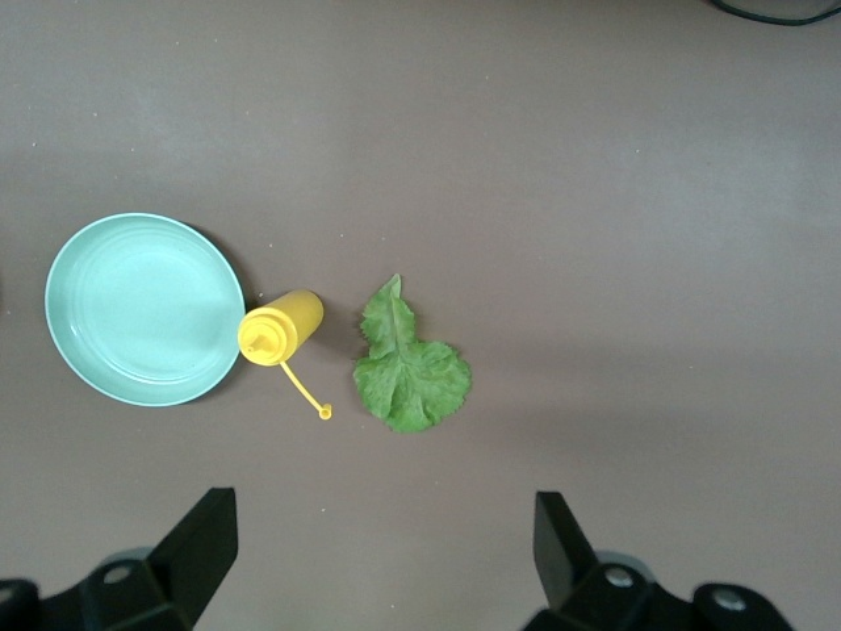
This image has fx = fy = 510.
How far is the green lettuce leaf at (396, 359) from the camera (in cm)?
55.7
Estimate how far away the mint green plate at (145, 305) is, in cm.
53.2
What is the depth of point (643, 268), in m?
0.540
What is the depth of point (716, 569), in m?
0.610
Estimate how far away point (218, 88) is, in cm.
49.6
